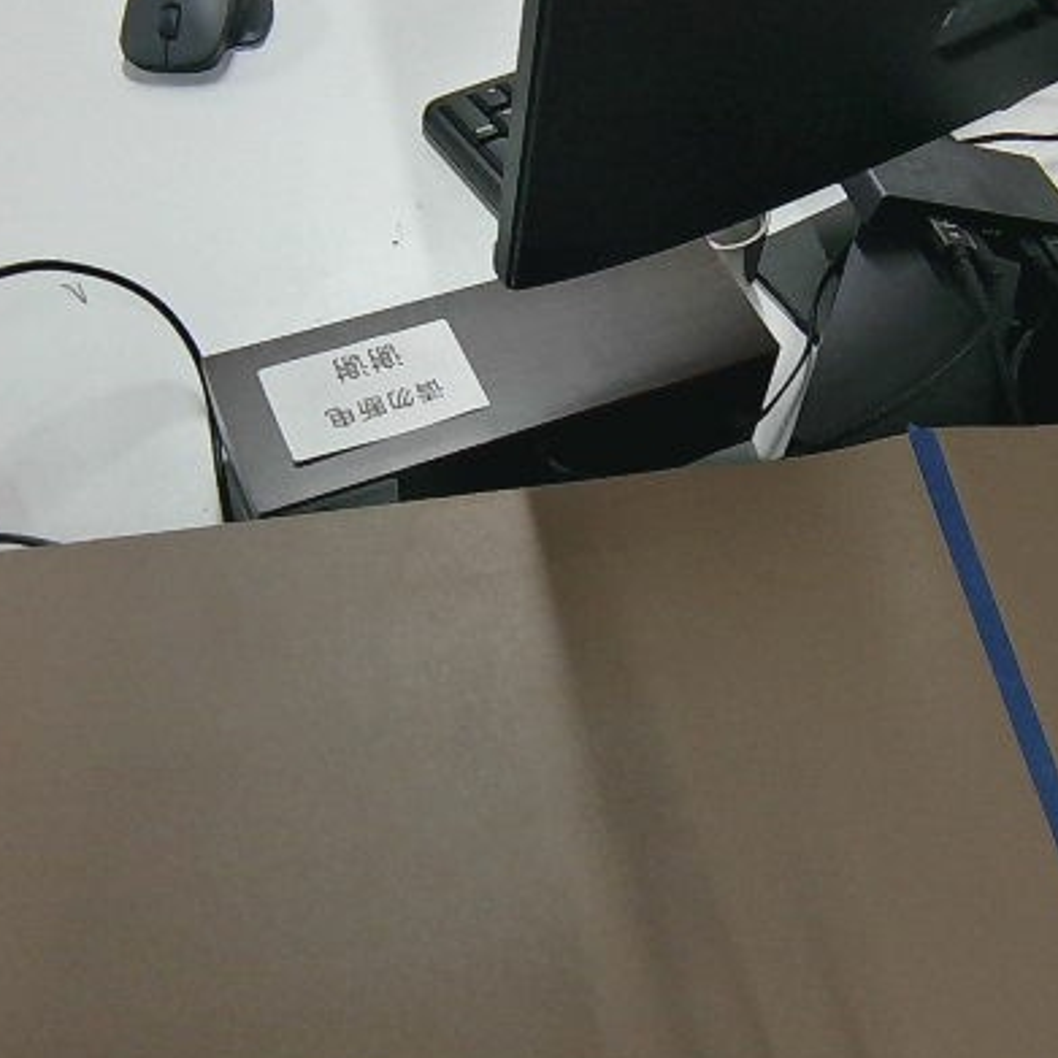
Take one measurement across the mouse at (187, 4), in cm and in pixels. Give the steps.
Real size ≈ 7.9 cm
Opposite edges: (125, 4), (271, 4)
Size in the image = 271 − 125 = 146 px
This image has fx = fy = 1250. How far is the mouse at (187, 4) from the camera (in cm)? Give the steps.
Depth = focal length × real size ÷ size in the image = 1250 × 7.9 ÷ 146 = 67.6 cm
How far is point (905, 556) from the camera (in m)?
0.442
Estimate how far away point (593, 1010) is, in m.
0.343
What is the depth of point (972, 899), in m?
0.374
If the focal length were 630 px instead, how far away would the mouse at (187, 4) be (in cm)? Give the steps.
Depth = focal length × real size ÷ size in the image = 630 × 7.9 ÷ 146 = 34.1 cm
